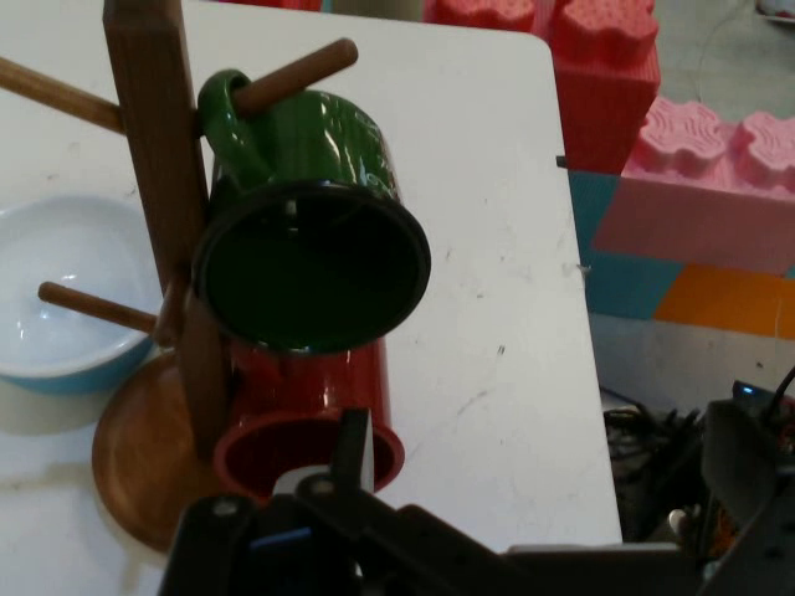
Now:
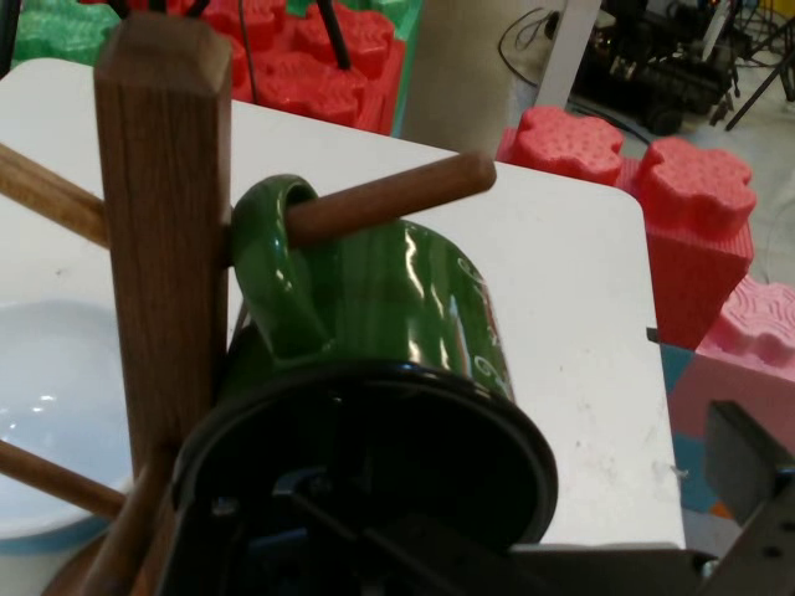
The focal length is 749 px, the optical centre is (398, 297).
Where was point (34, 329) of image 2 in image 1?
[44, 222]
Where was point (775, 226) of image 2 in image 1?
[707, 46]
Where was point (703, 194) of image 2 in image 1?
[610, 27]
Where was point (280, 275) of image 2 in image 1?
[235, 136]
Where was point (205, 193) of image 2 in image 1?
[179, 90]
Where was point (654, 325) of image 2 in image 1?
[562, 153]
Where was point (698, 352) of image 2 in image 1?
[623, 175]
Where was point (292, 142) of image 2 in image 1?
[227, 29]
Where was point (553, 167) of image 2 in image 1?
[471, 19]
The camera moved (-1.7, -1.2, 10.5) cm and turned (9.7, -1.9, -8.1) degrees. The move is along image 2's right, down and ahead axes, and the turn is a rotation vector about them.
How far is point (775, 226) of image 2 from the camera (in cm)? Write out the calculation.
Same point in image 1: (707, 46)
Lens distortion: small
With the camera's turn undone = (707, 46) rotated by (-9.7, 1.9, 8.1) degrees = (748, 224)
Shift in x = 748 − 775 = -27 px
Pixels from centre = 748 − 398 = 350 px
Depth = (focal length × move right − pixels from centre × move ahead) ÷ shift = (749 × (-1.7) − 350 × 10.5) ÷ (-27) = (-1273.3 − 3675) ÷ (-27) = -4948.3 ÷ (-27) = 183.3 cm
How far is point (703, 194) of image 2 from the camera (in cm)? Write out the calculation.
Same point in image 1: (610, 27)
Lens distortion: small
With the camera's turn undone = (610, 27) rotated by (-9.7, 1.9, 8.1) degrees = (654, 194)
Shift in x = 654 − 703 = -49 px
Pixels from centre = 654 − 398 = 256 px
Depth = (focal length × move right − pixels from centre × move ahead) ÷ shift = (749 × (-1.7) − 256 × 10.5) ÷ (-49) = (-1273.3 − 2688) ÷ (-49) = -3961.3 ÷ (-49) = 80.8 cm
